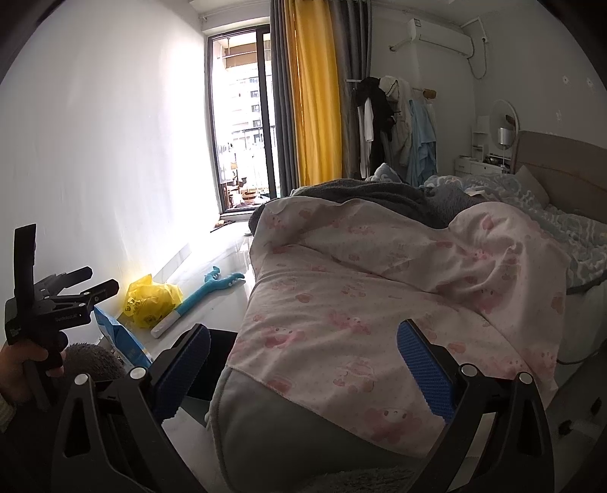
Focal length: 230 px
### From where the camera stands, is point (259,90) or point (418,118) closer?
point (418,118)

### From the camera, how far is point (170,196)? A rough figure will do.
about 1.5 m

### Along the viewing direction, how far away is point (321,127)? A rough figure will do.
about 1.9 m

### Point (187,347) is how far from the camera? A rough figure will do.
about 0.1 m

### Checking: how far is point (418,118) from point (259,90)? A rough figure will do.
about 1.6 m

